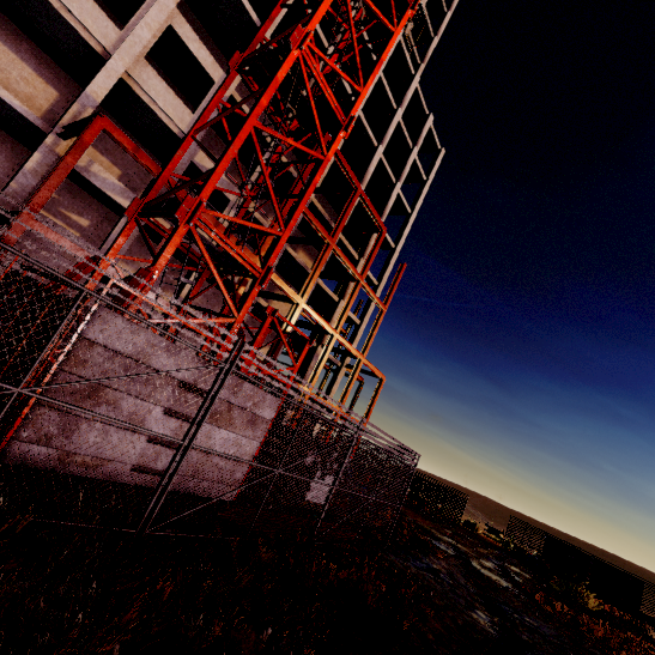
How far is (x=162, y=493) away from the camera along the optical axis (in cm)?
485

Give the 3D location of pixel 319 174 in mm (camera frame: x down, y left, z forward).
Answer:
(-4097, 243, 10116)

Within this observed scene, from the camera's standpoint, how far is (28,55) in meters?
16.2

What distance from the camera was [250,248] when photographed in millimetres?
27526

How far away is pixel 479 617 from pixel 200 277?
10.6m

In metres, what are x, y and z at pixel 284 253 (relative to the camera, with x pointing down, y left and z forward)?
(-5.08, 2.97, 25.81)

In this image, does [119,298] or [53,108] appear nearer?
[119,298]

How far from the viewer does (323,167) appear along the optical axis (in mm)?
10201

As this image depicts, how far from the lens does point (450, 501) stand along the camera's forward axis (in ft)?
114

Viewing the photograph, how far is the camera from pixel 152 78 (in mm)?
16568

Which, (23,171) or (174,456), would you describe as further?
(23,171)

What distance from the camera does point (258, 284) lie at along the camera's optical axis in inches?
364

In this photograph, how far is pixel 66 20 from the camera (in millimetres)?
14093

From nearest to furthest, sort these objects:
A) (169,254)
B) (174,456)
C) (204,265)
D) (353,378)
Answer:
1. (174,456)
2. (169,254)
3. (204,265)
4. (353,378)

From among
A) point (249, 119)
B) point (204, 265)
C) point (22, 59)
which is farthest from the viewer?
point (22, 59)

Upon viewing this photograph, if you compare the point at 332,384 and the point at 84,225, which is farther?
the point at 332,384

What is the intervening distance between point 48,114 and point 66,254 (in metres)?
7.32

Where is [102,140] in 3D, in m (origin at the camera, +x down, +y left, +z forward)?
(-9.52, 11.47, 19.00)

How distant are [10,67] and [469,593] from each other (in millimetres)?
25988

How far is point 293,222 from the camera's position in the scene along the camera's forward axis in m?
9.77

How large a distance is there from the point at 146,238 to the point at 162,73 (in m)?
18.1

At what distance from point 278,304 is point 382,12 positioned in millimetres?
21018

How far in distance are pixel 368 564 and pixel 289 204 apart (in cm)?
1580
